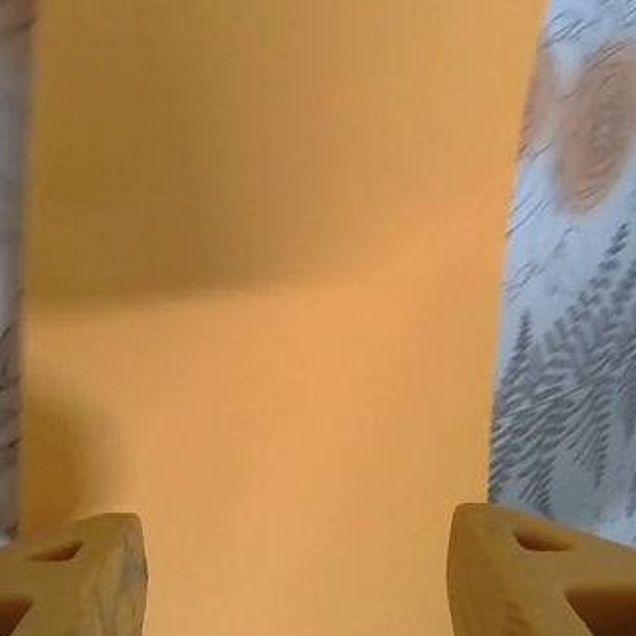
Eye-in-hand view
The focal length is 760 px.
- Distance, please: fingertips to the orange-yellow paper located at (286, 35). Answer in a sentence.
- Distance from the claw tips to the orange-yellow paper is estimated at 6.5 centimetres.
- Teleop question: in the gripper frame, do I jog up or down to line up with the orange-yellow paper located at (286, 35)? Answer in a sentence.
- In the tool frame, pointing straight at the orange-yellow paper located at (286, 35) requires the gripper to move up.
